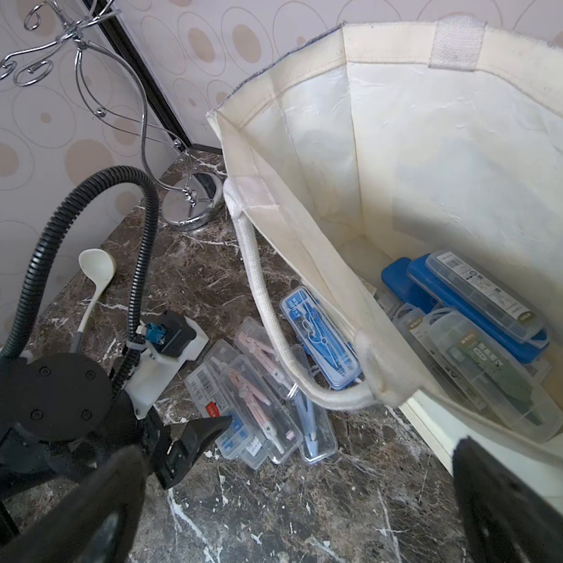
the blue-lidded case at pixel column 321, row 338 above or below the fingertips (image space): above
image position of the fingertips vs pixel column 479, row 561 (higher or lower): higher
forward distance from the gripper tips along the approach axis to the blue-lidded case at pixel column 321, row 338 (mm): 298
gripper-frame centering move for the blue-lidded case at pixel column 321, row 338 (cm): 3.2 to the right; 17.9 down
